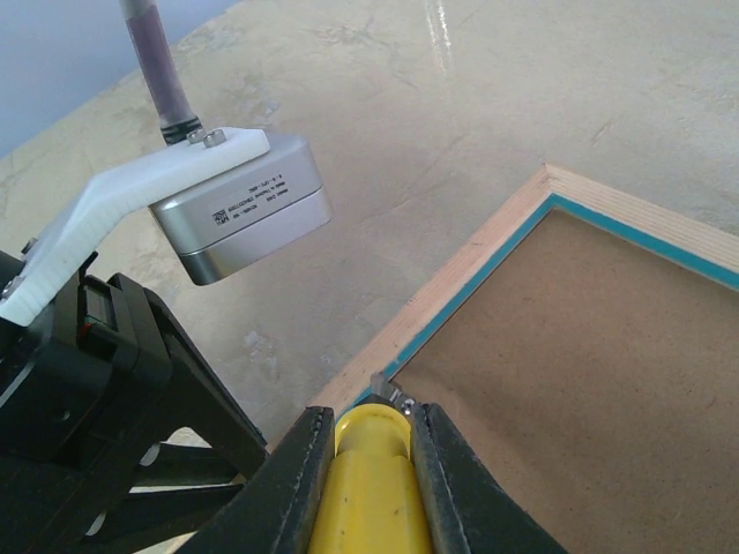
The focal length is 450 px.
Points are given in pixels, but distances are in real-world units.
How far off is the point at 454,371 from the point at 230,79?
0.33 m

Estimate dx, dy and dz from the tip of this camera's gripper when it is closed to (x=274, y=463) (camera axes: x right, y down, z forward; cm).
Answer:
(-1.5, -0.5, -2.9)

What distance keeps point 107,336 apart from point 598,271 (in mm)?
175

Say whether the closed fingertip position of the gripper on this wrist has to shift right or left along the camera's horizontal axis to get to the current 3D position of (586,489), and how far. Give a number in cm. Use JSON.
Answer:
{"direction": "right", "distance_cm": 6.9}

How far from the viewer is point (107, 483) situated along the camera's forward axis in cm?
10.4

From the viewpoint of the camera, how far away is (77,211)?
0.320 feet

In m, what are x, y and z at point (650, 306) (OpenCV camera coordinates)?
(0.107, 0.012, 0.171)

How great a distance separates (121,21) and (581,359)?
0.54 metres

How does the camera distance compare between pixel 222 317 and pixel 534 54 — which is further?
pixel 534 54

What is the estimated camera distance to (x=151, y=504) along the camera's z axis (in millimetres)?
133

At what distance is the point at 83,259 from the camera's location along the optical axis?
96 mm

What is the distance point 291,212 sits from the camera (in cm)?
11.4

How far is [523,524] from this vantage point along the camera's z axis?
5.2 centimetres

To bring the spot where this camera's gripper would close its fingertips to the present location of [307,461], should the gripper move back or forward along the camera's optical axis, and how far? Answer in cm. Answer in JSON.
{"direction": "back", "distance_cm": 2.8}

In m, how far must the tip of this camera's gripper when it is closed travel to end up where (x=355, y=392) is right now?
0.08

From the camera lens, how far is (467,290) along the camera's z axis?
19.3cm

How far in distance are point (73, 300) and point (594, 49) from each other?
30.4cm

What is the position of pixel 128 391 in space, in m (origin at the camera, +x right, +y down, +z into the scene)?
(-0.052, 0.025, 0.097)

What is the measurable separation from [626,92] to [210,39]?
1.267ft

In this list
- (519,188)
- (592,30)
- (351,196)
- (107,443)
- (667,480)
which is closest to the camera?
(107,443)

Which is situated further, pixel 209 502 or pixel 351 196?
pixel 351 196

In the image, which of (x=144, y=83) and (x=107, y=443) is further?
(x=144, y=83)

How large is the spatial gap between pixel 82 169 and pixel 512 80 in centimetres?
34.6

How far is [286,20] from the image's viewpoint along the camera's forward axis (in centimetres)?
42.2

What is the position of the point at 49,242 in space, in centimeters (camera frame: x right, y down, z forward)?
(-7.5, -0.7, 10.5)

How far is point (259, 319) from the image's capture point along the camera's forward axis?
233 millimetres

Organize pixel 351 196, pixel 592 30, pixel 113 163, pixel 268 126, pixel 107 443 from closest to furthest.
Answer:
pixel 107 443
pixel 351 196
pixel 592 30
pixel 268 126
pixel 113 163
